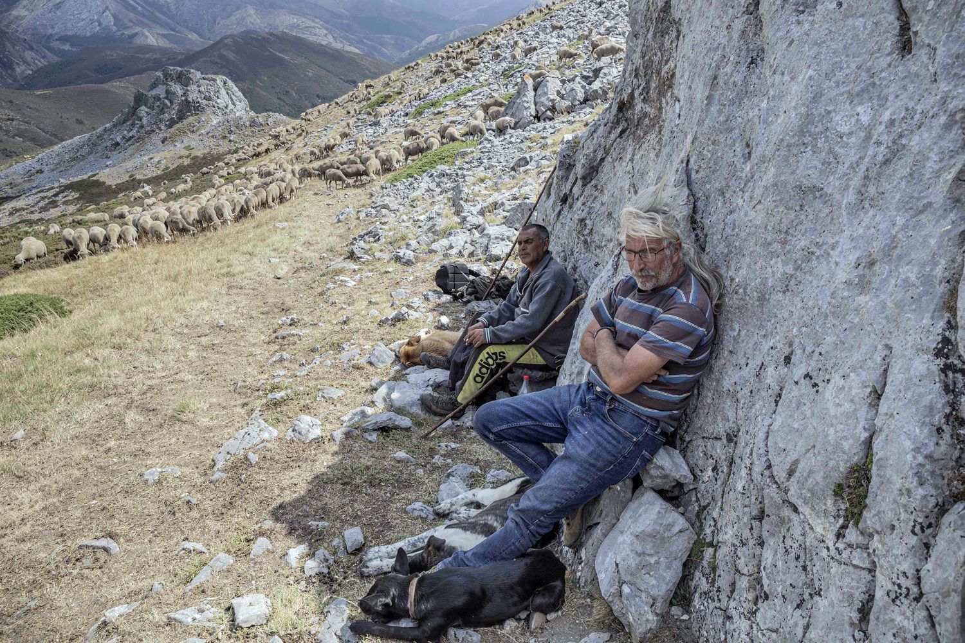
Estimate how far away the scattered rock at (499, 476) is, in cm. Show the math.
Edges: (485, 476), (513, 476)
Physical size ≈ 28.8 cm
Apparent size = 513 - 485 = 28 px
Focal length ≈ 530 px
Distance from the camera = focal length * physical size / apparent size = 530 * 28.8 / 28 = 545.1 cm
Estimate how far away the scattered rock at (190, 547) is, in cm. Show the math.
Edges: (176, 550), (208, 551)
Physical size ≈ 28.3 cm
Apparent size = sqrt((208 - 176)^2 + (551 - 550)^2) = 32 px
Distance from the camera = focal length * physical size / apparent size = 530 * 28.3 / 32 = 468.7 cm
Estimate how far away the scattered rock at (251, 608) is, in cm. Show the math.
Edges: (231, 606), (271, 606)
Physical size ≈ 29.4 cm
Apparent size = 271 - 231 = 40 px
Distance from the camera = focal length * physical size / apparent size = 530 * 29.4 / 40 = 389.6 cm
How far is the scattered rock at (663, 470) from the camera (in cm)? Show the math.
Edges: (640, 475), (692, 475)
Physical size ≈ 34.6 cm
Apparent size = 692 - 640 = 52 px
Distance from the camera = focal length * physical size / apparent size = 530 * 34.6 / 52 = 352.7 cm
